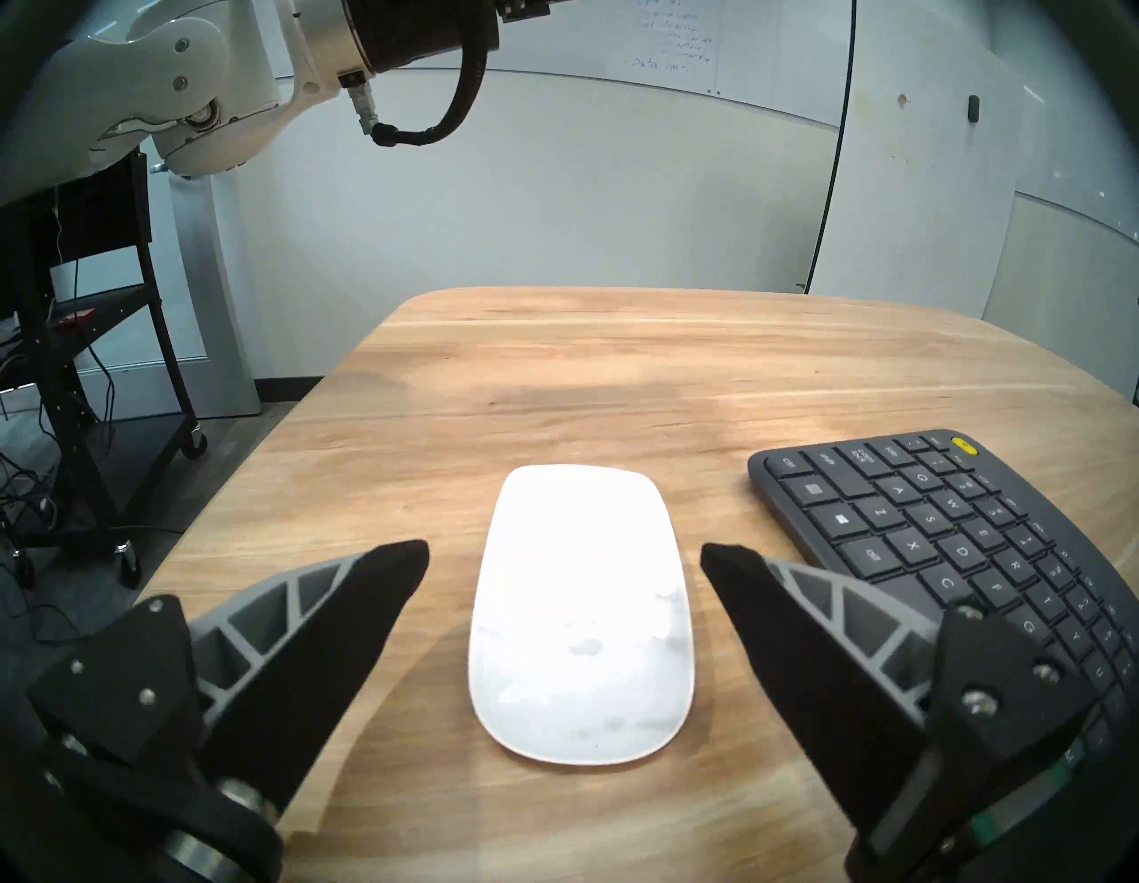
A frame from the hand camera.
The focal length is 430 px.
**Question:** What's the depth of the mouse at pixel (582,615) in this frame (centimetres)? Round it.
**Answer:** I'd say 12 centimetres.

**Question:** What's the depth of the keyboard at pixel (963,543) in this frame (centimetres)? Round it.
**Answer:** I'd say 13 centimetres.

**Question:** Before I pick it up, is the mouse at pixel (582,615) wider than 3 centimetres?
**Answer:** yes

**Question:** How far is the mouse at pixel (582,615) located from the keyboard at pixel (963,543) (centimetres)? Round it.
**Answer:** Close to 14 centimetres.

